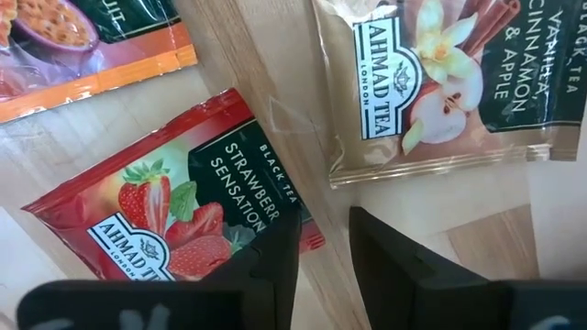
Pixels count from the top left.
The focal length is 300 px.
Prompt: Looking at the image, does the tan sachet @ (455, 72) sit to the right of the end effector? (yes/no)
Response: yes

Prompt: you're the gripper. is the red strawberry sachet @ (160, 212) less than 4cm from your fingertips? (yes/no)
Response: no

